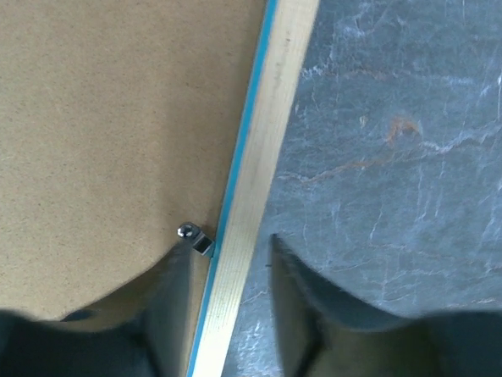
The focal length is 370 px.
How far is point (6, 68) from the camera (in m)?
0.114
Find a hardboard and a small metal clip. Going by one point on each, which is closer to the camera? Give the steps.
Hardboard: pixel (60, 105), depth ≈ 12.2 cm
Small metal clip: pixel (190, 232), depth ≈ 15.2 cm
Compare the depths: 12.2 < 15.2
Closer to the camera: hardboard
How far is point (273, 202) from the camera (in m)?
0.168
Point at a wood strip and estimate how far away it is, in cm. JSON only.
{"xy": [287, 63], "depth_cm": 13.6}
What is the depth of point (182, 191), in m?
0.146
